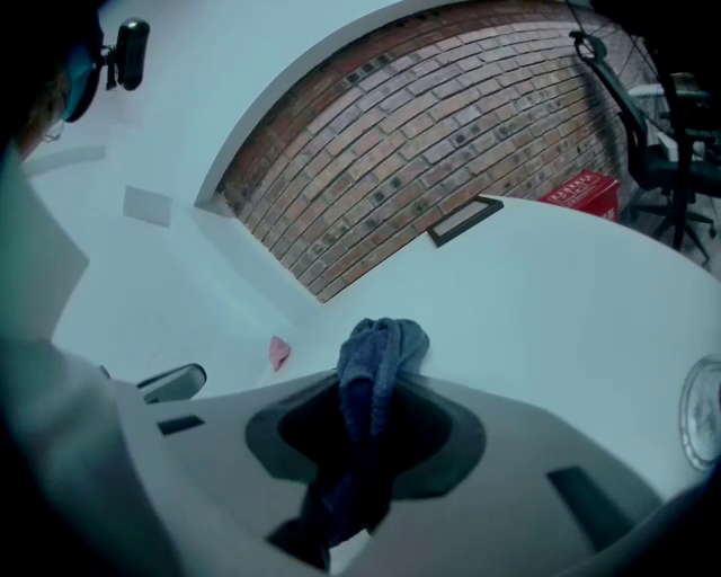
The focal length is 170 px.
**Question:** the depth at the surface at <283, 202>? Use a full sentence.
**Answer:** The camera's distance to the surface at <283, 202> comes out to 60 centimetres.

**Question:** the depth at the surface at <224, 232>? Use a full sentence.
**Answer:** The camera's distance to the surface at <224, 232> comes out to 56 centimetres.

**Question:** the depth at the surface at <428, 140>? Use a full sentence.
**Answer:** The camera's distance to the surface at <428, 140> comes out to 46 centimetres.

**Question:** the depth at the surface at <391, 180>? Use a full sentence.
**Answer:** The camera's distance to the surface at <391, 180> comes out to 54 centimetres.

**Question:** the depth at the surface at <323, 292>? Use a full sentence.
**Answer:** The camera's distance to the surface at <323, 292> comes out to 79 centimetres.

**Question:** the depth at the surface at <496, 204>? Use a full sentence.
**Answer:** The camera's distance to the surface at <496, 204> comes out to 25 centimetres.

